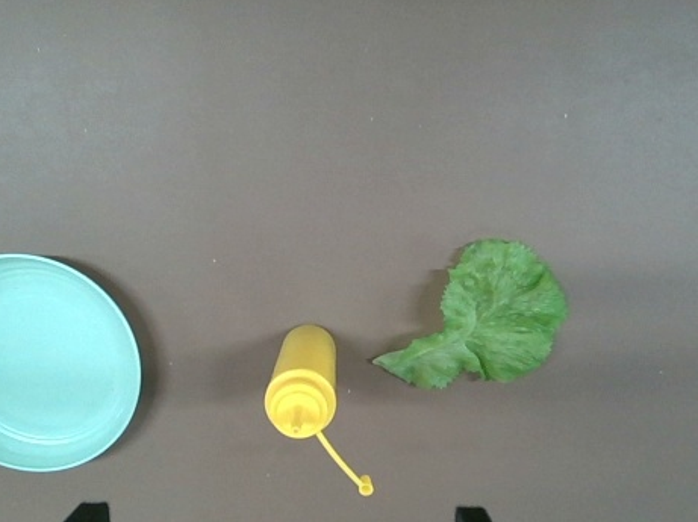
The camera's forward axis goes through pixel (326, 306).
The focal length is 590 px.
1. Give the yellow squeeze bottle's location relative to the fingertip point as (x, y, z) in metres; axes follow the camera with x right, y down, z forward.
[-0.006, -0.004, 0.210]
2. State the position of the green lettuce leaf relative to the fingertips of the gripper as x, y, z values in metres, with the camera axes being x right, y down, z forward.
[0.161, -0.061, 0.338]
